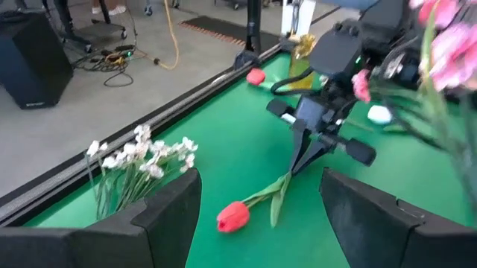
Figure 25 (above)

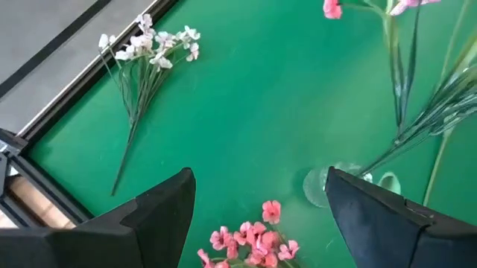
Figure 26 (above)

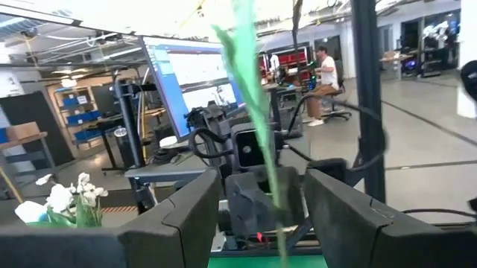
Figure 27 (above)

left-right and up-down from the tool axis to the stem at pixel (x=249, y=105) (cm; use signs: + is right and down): -0.4, -2.0
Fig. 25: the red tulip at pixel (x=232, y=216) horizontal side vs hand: left
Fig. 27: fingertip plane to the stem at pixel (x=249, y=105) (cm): 5.9
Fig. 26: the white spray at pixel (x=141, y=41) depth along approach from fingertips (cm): 34.8
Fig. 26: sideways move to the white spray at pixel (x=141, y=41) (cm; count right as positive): -18.3
